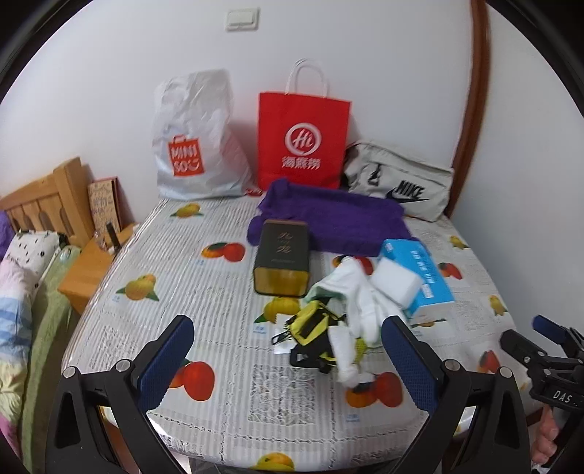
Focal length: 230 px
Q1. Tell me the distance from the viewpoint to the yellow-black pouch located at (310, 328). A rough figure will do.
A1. 0.28 m

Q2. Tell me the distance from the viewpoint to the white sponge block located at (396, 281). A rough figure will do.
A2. 0.31 m

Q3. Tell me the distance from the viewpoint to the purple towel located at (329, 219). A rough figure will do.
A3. 0.51 m

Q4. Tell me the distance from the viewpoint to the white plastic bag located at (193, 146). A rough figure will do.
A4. 0.42 m

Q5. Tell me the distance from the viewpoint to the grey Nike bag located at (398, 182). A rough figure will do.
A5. 0.53 m

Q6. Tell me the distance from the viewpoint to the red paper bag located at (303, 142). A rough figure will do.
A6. 0.51 m

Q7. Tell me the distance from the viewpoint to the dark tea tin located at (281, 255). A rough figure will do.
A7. 0.32 m

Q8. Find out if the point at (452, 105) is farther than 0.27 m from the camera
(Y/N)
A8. Y

